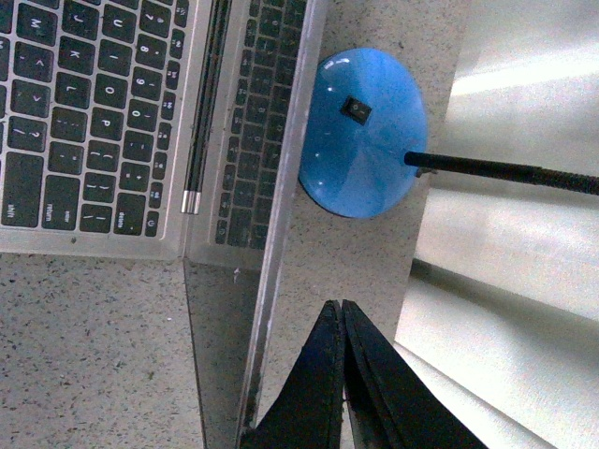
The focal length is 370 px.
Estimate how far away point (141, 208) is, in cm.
23.6
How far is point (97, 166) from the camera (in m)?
0.219
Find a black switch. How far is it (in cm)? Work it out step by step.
Location: (356, 110)
Opposite edges: (345, 103), (368, 117)
Size in the image = sqrt((368 - 345)^2 + (117 - 103)^2) = 27 px
Physical size: about 2.0 cm
Depth = focal length * physical size / size in the image = 370 * 2.0 / 27 = 27.4 cm
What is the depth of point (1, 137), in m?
0.195
